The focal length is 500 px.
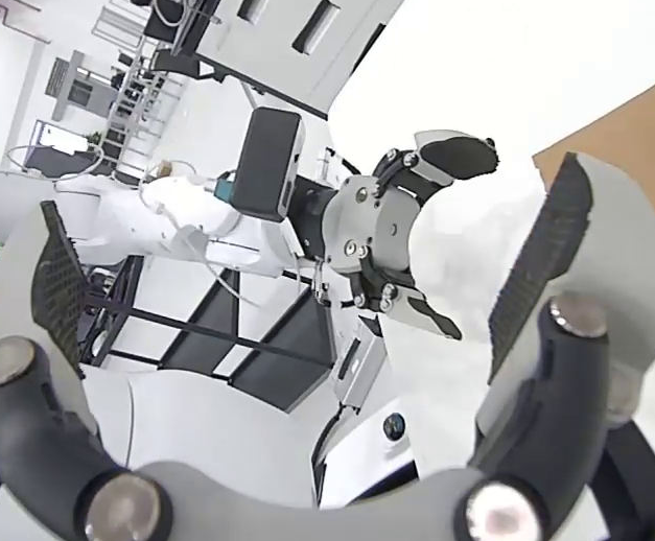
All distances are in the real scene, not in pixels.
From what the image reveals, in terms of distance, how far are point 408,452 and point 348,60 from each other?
2.542 feet

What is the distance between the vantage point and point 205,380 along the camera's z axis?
52.8 cm

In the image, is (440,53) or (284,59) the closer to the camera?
(440,53)

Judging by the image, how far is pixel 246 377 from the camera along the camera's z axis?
214.4cm

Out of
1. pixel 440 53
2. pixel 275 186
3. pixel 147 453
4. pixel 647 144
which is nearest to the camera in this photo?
pixel 647 144

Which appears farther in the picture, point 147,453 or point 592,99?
point 147,453

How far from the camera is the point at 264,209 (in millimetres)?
301

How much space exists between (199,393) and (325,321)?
4.574 feet

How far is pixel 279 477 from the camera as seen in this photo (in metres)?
0.494

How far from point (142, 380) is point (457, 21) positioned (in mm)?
510

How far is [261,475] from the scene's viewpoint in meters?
0.484

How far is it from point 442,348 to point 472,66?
292mm

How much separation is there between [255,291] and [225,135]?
1.960 metres

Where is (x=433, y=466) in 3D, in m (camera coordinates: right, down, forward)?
(0.083, 0.150, 0.423)

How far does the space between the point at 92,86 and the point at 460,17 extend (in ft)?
20.266

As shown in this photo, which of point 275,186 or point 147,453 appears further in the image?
point 147,453

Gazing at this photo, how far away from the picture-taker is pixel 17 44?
5.590m

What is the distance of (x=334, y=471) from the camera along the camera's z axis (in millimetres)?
1071

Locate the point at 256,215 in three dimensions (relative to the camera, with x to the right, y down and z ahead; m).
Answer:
(-0.044, -0.035, 0.308)

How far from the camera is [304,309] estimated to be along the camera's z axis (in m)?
1.992

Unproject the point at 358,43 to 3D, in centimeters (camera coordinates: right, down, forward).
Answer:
(6.5, -48.1, 99.6)

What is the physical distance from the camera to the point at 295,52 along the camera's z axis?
3.287 feet

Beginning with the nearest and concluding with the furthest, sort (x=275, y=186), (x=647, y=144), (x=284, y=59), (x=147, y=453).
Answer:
1. (x=647, y=144)
2. (x=275, y=186)
3. (x=147, y=453)
4. (x=284, y=59)
